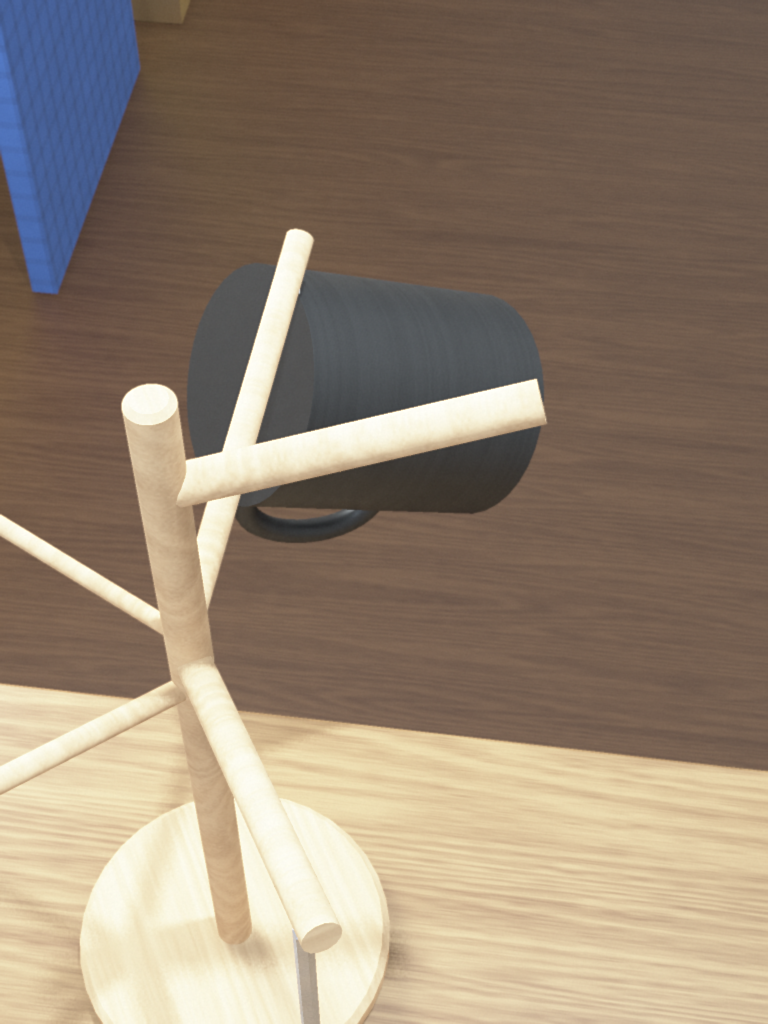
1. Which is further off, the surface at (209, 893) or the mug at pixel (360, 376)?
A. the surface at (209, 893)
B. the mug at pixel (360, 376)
A.
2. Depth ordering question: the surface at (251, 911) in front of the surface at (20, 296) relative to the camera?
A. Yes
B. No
A.
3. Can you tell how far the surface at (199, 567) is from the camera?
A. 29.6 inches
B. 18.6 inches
B.
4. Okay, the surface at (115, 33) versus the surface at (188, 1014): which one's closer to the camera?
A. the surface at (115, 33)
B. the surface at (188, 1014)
B.
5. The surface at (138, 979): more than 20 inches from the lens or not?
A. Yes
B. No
A.
